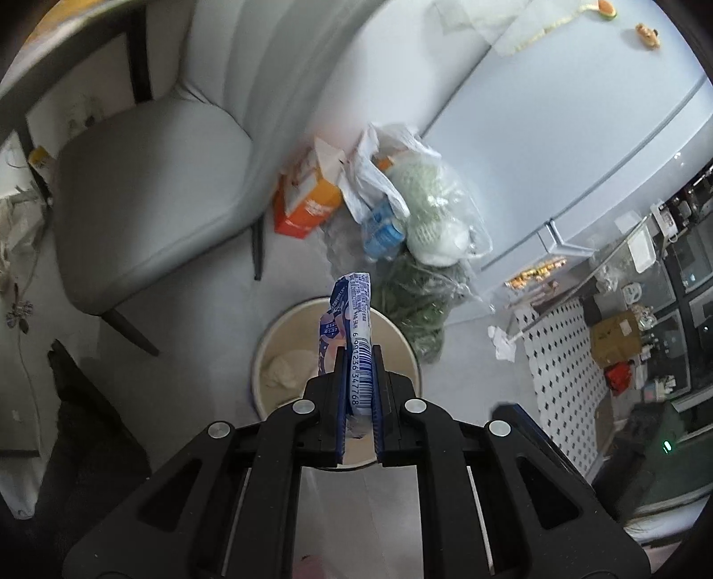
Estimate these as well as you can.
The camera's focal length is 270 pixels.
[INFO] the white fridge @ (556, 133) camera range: 400 millimeters
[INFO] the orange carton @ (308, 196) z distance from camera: 722 millimeters
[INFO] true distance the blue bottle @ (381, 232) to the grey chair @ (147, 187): 502 millimeters
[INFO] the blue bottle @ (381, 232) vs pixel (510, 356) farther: pixel (510, 356)
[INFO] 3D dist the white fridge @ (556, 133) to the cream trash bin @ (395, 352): 566 millimeters
